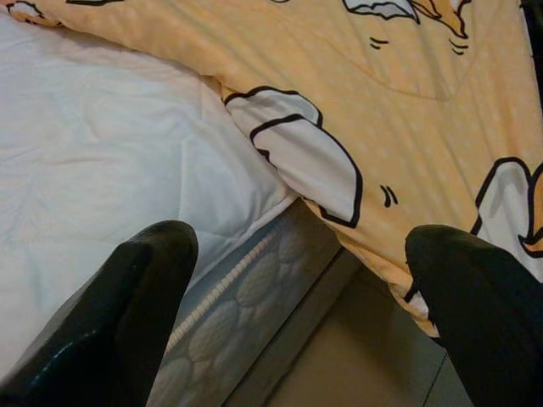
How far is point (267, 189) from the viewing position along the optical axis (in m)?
0.336

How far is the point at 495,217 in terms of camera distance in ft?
1.095

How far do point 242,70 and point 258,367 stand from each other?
0.422 m

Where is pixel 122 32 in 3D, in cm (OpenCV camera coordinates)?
(-17.2, -19.7, 39.1)

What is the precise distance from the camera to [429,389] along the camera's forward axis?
0.781 metres

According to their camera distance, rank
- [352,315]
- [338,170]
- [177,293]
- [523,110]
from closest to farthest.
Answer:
[177,293] → [338,170] → [523,110] → [352,315]

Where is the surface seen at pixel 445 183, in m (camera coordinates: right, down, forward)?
(0.169, -0.021, 0.338)

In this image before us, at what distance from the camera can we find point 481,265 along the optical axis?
7.2cm

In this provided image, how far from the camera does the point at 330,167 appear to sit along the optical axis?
1.036 feet

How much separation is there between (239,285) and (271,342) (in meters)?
0.216

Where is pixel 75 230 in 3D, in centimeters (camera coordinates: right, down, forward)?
(-15.5, 2.0, 27.1)

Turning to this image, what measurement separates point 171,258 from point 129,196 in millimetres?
232

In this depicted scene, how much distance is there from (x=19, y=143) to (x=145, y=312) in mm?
343

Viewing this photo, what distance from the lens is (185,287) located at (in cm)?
10.0

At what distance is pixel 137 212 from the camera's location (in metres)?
0.288

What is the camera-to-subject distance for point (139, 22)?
1.232 ft

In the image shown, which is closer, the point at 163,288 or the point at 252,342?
the point at 163,288

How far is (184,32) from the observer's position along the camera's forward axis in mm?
360

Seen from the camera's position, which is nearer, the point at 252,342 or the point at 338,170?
the point at 338,170

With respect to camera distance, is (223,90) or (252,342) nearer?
(223,90)

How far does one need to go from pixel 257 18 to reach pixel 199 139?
0.627 feet

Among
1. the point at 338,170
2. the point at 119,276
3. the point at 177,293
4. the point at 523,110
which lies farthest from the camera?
the point at 523,110

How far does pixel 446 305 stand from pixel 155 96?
0.354 m
